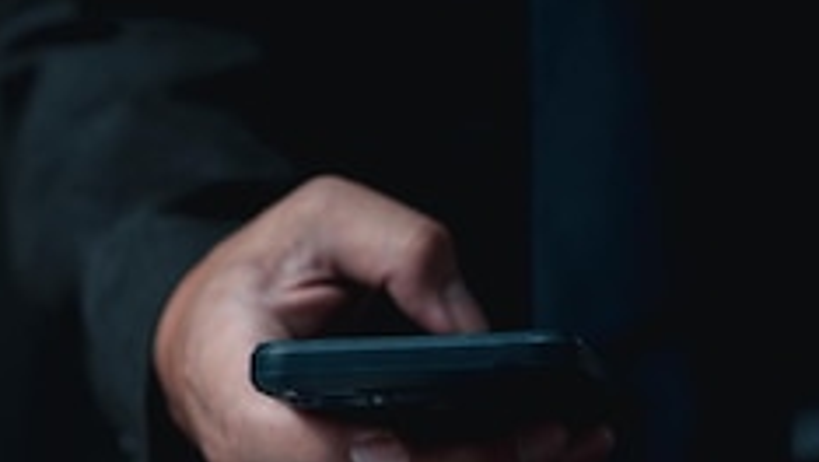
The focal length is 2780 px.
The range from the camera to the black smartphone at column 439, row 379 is 716 mm.
